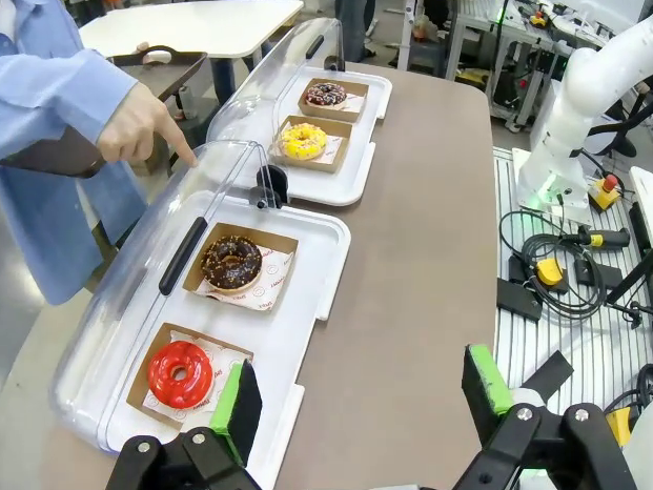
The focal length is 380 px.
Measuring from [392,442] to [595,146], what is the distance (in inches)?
87.85

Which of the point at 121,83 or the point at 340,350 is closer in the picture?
the point at 121,83

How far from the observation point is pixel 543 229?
83.4cm

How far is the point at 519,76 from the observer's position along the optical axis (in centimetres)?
228.9

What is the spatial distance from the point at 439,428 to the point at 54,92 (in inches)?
23.40

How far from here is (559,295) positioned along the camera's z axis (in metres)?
0.720

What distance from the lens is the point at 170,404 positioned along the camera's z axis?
432mm

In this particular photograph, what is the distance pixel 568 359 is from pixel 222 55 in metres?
1.259

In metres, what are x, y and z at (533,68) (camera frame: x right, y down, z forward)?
(1.269, -1.085, 1.929)

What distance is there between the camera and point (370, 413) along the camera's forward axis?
464 millimetres

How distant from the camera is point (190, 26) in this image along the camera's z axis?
1259mm

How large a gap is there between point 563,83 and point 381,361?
2.419 ft

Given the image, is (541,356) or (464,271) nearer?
(464,271)

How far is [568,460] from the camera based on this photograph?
84 mm

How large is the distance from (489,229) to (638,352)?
0.499m

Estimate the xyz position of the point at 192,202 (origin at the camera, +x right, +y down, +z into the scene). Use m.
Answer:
(-0.159, -0.051, 0.435)

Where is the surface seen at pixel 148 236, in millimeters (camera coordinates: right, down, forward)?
(-210, -11, 418)

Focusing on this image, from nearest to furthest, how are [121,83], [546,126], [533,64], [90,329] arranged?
[121,83] → [90,329] → [546,126] → [533,64]

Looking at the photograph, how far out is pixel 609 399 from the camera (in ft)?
1.915

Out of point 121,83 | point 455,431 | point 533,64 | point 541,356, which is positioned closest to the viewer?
point 121,83

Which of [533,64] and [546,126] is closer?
[546,126]

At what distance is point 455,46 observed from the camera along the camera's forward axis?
6.405ft

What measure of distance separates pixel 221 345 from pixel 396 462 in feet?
0.921
